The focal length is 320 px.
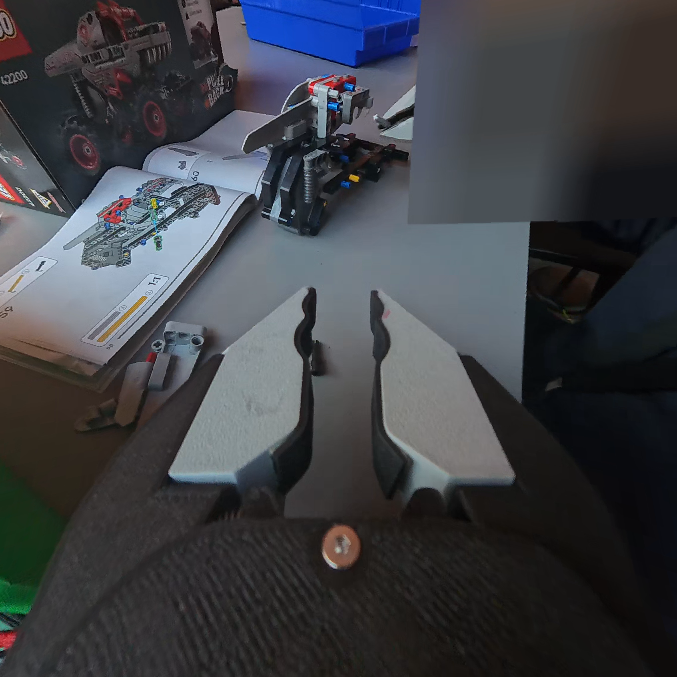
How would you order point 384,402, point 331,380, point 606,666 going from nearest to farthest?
point 606,666 → point 384,402 → point 331,380

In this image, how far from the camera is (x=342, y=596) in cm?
4.7

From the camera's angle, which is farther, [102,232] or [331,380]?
[102,232]

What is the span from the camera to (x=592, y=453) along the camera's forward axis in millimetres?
221

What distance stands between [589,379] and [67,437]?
1.137 feet

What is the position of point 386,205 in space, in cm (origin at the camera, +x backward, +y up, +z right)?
(-30.0, 12.9, 4.7)

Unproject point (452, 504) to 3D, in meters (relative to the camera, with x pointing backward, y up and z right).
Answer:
(-0.065, -0.032, 0.023)

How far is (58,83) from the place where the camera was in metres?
0.225

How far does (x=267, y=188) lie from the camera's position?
0.761 ft

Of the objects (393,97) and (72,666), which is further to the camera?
(393,97)

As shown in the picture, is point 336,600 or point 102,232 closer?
point 336,600

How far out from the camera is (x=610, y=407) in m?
0.228

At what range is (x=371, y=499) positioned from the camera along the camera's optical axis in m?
0.160

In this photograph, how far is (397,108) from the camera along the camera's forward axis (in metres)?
0.246

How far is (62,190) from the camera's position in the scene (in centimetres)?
25.1

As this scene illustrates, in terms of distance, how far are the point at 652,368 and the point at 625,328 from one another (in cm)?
5.7

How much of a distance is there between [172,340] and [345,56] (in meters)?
0.590

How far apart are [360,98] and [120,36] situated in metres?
0.203

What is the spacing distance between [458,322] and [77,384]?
23.9 centimetres

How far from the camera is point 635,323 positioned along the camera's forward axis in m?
0.246

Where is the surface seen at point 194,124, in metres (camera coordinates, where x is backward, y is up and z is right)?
(-0.356, 0.246, -0.163)

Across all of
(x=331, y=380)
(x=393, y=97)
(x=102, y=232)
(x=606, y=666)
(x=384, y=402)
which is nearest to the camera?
(x=606, y=666)

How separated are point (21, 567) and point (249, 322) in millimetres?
160
